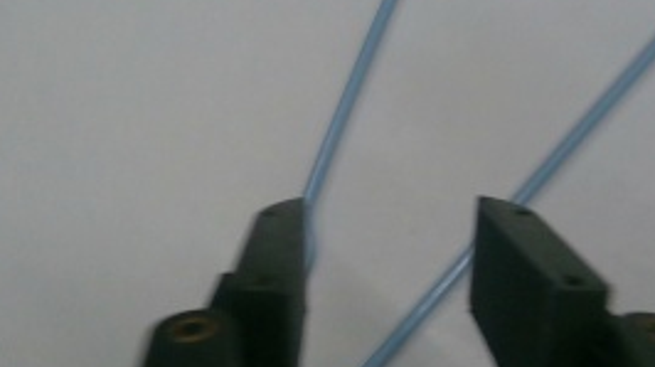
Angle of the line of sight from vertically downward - 26°
